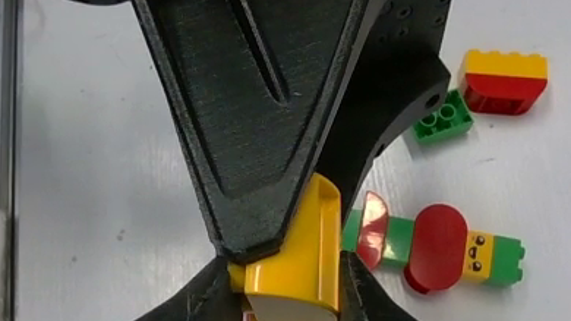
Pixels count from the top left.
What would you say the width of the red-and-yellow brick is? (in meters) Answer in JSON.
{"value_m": 0.064}

